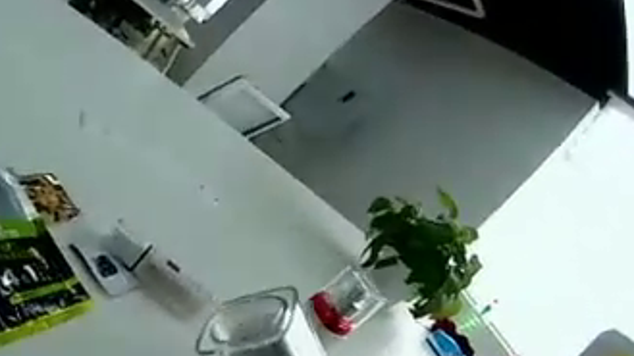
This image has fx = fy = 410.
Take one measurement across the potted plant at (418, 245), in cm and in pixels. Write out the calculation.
True size ≈ 31.3 cm
Edge pixels: (413, 202), (428, 315)
Apparent size = sqrt((428 - 413)^2 + (315 - 202)^2) = 114 px
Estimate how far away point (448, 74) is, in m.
3.16
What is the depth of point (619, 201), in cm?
197.5
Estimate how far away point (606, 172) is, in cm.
209.4
